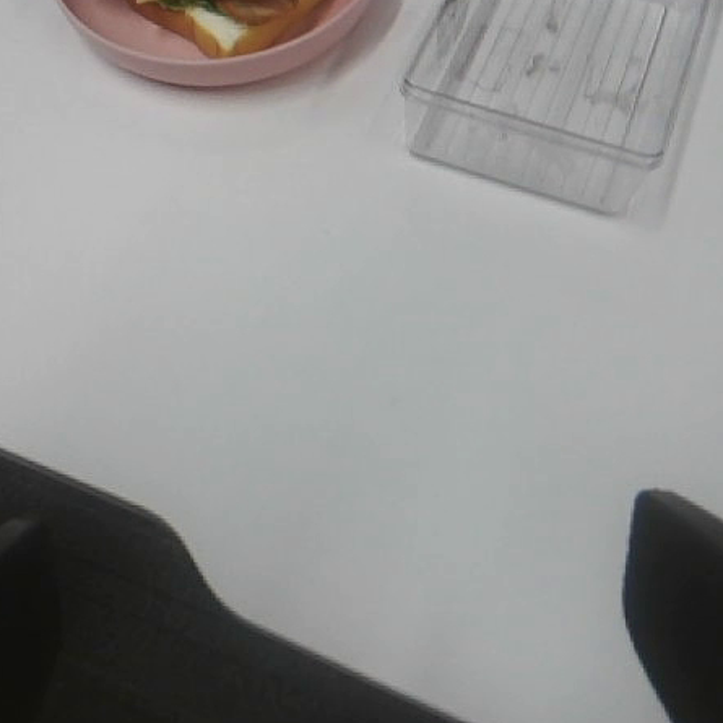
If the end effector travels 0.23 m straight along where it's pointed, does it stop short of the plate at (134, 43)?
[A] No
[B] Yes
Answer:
B
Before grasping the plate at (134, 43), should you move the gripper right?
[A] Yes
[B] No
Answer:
B
